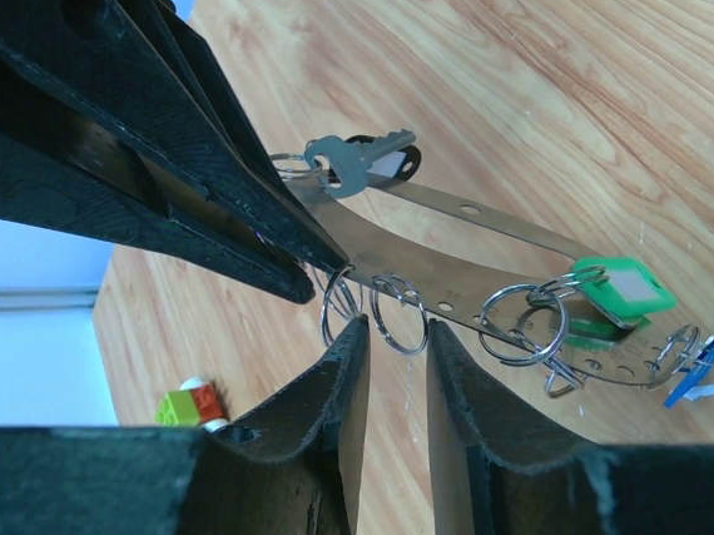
<question>For this image, determine the depth of the green-tagged key at (x=628, y=296).</question>
<answer>15.9cm</answer>
<question>If you want to line up with the green-tagged key at (x=628, y=296), is it a left or a right move?</question>
<answer>Right</answer>
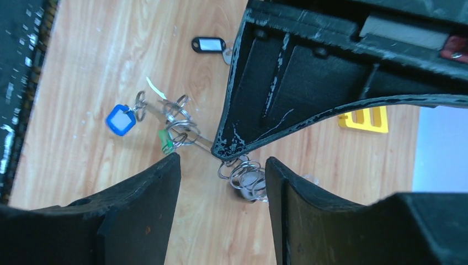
<question>For this image, determine the depth of the green tag at (x=164, y=133).</question>
<answer>28.9cm</answer>
<question>If you want to line up with the blue tag at (x=119, y=118), is it a left or a right move?</question>
<answer>Left</answer>
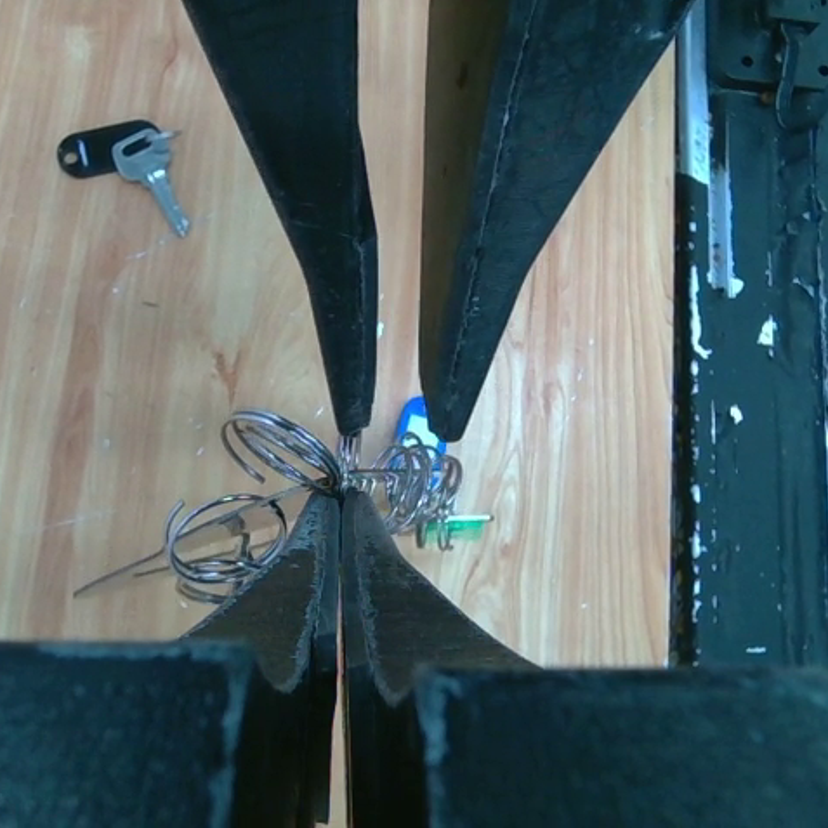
<question>For this image, determine the depth of the black key at (x=87, y=160).</question>
<answer>34.4cm</answer>
<question>If you want to line up with the black key at (x=87, y=160), is it a left or a right move?</question>
<answer>Left</answer>
